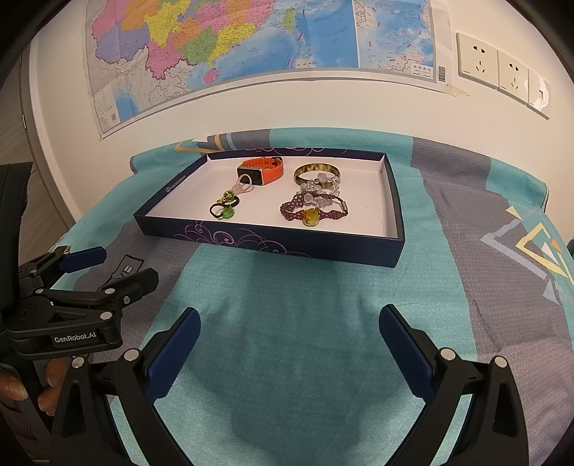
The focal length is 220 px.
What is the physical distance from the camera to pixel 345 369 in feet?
0.385

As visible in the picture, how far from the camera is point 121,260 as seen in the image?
0.703ft

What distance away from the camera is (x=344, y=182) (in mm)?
272

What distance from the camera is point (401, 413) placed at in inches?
3.51

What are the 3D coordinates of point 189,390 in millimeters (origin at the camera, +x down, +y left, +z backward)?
(95, 66, -113)

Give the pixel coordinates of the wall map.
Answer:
(222, 47)

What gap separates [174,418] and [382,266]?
7.68 inches

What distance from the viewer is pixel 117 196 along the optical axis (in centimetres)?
37.1

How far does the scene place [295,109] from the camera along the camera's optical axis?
33.6 cm

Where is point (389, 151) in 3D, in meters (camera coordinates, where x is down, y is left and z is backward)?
(-0.164, -0.171, -0.319)

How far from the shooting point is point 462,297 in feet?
0.443

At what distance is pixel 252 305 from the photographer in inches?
6.31

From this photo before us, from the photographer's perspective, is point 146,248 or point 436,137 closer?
point 146,248

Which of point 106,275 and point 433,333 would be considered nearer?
point 433,333

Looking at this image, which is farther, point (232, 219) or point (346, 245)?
point (232, 219)

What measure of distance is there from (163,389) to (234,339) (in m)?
0.082

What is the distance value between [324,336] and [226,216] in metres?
0.166

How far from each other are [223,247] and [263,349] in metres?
0.112
